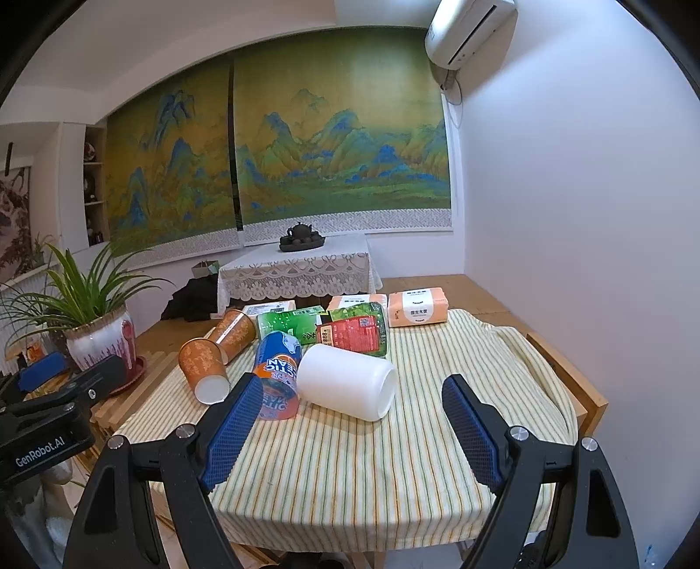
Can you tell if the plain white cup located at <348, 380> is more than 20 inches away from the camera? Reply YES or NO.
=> NO
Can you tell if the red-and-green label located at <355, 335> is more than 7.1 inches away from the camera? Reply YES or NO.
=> YES
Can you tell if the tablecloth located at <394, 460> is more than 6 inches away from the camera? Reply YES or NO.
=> YES
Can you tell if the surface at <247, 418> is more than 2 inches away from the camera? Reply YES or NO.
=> YES
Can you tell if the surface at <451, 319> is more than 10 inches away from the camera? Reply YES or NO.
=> YES
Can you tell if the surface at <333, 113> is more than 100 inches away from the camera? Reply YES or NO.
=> NO
